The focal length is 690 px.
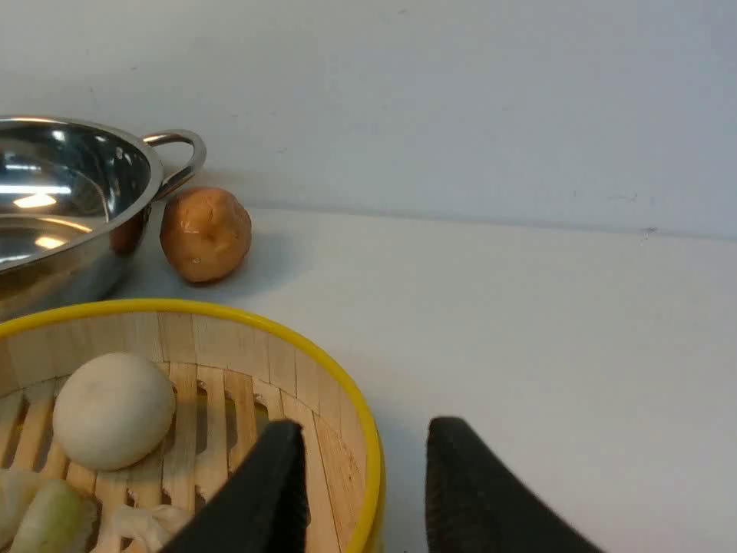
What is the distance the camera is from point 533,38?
19.31 inches

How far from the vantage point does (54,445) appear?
0.305 metres

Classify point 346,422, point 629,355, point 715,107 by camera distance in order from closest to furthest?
1. point 346,422
2. point 629,355
3. point 715,107

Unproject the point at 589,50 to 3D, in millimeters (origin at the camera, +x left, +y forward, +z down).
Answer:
(-152, 491, -155)

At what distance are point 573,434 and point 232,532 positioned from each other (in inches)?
11.95

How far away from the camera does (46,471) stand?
0.291 meters

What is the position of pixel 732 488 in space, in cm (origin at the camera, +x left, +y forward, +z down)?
(-16.2, 32.1, 9.5)

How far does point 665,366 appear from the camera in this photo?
0.402 meters

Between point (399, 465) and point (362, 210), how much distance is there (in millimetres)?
294

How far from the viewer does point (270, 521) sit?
0.241 ft

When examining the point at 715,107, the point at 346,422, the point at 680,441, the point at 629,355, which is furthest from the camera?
the point at 715,107

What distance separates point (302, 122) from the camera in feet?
1.780

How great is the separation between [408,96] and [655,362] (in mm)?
255

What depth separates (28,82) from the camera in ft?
1.789

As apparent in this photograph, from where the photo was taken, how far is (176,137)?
508mm

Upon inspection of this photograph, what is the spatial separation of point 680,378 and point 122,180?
378 millimetres

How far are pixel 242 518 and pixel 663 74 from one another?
0.501 meters

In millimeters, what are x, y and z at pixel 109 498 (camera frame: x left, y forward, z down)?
(106, 279, 91)

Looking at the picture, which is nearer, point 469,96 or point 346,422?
point 346,422

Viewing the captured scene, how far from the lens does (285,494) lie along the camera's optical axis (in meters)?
0.082

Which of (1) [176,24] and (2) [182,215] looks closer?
(2) [182,215]

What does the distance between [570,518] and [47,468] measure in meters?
0.224

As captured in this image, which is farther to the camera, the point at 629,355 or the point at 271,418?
the point at 629,355
